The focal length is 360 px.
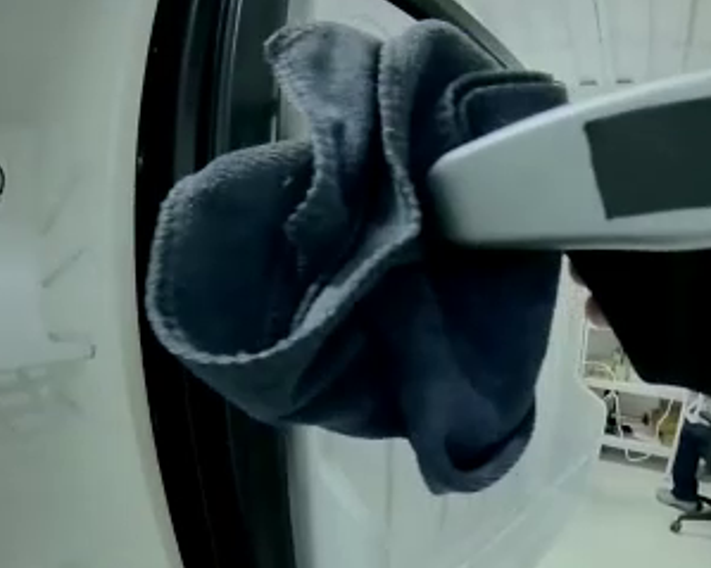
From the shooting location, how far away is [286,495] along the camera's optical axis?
13.3 centimetres

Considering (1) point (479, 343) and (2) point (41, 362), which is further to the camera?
(2) point (41, 362)

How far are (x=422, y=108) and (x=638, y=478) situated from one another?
98.95 inches

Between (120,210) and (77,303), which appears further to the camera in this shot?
(77,303)

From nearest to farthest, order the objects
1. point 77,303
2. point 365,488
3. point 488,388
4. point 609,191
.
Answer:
1. point 609,191
2. point 488,388
3. point 365,488
4. point 77,303

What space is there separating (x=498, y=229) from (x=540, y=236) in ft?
0.041

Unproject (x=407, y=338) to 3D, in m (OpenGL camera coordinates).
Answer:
(0.015, -0.015, -0.102)

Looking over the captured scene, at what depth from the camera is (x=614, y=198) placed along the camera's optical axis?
0.255 feet

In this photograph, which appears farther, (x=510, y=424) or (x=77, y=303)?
(x=77, y=303)

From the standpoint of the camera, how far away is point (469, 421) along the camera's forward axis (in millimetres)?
102

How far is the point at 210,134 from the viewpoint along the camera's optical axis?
0.125 meters

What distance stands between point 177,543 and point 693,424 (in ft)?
8.246

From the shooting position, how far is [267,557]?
0.124 m

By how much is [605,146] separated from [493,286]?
0.051 meters

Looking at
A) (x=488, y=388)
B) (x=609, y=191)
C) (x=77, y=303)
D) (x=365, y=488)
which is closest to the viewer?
(x=609, y=191)

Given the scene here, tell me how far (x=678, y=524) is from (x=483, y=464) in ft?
6.587

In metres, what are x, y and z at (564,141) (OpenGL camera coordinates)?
(0.049, 0.038, -0.084)

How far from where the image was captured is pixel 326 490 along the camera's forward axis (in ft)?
0.413

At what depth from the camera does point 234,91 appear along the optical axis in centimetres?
12.6

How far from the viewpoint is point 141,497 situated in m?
0.137

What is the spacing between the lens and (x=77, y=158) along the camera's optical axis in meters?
0.171

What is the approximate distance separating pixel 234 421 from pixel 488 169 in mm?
117

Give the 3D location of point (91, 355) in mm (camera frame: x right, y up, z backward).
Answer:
(-131, -27, -157)
